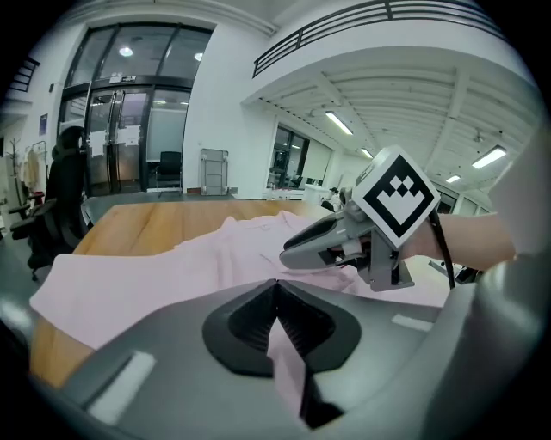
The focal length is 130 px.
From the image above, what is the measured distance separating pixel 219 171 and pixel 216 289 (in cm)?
331.7

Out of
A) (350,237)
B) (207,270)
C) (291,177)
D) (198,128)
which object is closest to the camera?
(350,237)

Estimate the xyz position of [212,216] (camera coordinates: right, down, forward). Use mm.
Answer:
(-196, -2, 389)

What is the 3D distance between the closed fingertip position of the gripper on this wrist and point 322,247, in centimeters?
6.0

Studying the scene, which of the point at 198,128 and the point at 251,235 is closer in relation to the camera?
the point at 251,235

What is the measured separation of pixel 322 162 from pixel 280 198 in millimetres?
2947

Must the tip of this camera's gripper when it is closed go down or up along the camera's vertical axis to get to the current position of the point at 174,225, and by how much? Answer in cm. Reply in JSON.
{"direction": "up", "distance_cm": 3.2}

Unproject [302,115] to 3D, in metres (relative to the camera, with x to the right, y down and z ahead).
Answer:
(0.873, -3.123, 3.314)

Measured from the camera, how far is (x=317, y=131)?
13.981ft

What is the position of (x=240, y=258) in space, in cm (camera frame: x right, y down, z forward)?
(-6.4, 7.8, 23.8)

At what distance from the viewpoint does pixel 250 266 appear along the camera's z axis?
0.734 ft

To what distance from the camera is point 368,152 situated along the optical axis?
3.84 m

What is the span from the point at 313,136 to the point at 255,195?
124.56 inches

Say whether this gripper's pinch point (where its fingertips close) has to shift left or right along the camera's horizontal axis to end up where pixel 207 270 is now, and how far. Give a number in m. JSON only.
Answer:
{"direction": "left", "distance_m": 0.112}

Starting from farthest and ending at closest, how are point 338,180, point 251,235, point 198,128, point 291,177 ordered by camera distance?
1. point 338,180
2. point 291,177
3. point 198,128
4. point 251,235

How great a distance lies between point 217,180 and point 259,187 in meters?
1.37

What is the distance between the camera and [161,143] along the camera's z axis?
221.3cm

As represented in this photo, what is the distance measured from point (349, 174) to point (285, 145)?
3575mm

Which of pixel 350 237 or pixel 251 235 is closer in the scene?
pixel 350 237

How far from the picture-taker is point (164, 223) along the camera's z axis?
292 mm

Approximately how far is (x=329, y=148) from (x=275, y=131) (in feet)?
10.28

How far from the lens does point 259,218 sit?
42.6 cm

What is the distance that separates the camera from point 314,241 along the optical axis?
152mm

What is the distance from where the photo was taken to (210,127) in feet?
8.13

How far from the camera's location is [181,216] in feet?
1.14

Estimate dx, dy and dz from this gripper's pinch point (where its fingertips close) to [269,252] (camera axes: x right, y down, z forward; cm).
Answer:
(-1.7, 2.3, 16.9)
